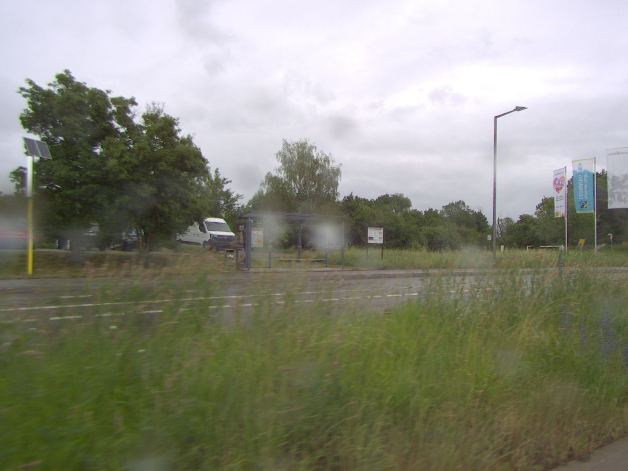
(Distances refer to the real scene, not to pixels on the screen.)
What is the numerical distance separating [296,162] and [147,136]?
29.2 metres

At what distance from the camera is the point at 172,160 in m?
15.0

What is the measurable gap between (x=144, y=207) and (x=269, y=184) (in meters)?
25.1

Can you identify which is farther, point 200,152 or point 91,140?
point 200,152

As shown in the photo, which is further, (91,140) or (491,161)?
(491,161)

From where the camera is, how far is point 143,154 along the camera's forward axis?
1433 centimetres

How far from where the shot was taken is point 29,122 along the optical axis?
1499cm

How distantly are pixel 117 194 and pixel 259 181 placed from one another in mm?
27525

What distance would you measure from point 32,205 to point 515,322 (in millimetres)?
15104

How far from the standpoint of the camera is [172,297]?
12.1ft

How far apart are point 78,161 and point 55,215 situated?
1.90 metres

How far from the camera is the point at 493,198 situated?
869 inches

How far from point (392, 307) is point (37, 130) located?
15757 mm

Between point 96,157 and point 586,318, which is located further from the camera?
point 96,157

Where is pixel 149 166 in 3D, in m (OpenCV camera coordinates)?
(-6.77, -2.73, 17.01)

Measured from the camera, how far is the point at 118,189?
1468 centimetres

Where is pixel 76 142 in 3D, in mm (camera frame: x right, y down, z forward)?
(-8297, -3116, 14544)

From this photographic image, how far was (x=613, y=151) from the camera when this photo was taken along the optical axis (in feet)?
89.3

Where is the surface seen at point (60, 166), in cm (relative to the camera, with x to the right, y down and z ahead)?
(-848, -221, 1397)

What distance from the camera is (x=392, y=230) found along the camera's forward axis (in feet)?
128

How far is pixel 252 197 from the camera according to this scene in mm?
49557

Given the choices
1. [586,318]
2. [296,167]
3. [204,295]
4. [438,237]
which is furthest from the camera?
[438,237]

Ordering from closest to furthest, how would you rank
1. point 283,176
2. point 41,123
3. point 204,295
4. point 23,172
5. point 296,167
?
point 204,295
point 23,172
point 41,123
point 296,167
point 283,176
